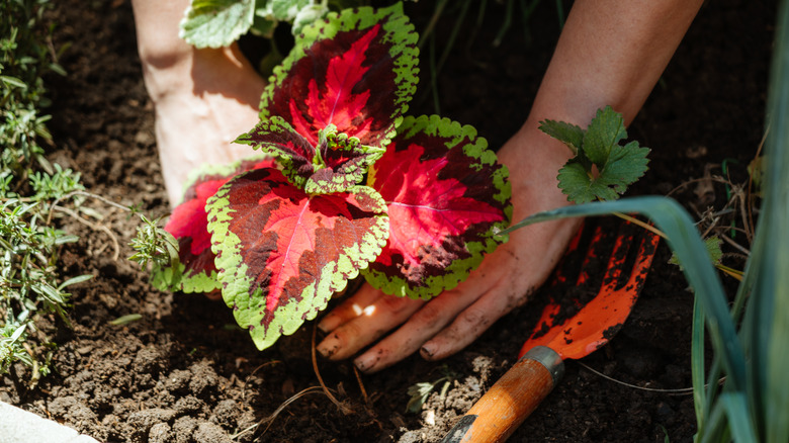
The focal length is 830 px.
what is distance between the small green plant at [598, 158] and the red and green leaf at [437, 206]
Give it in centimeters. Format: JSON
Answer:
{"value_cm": 9.0}
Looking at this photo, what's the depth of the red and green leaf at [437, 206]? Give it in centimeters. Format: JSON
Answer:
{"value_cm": 45.5}
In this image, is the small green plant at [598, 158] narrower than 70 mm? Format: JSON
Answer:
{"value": true}
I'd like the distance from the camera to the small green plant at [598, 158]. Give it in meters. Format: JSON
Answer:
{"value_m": 0.449}
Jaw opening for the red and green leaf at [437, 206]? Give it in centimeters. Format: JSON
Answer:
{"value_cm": 9.6}
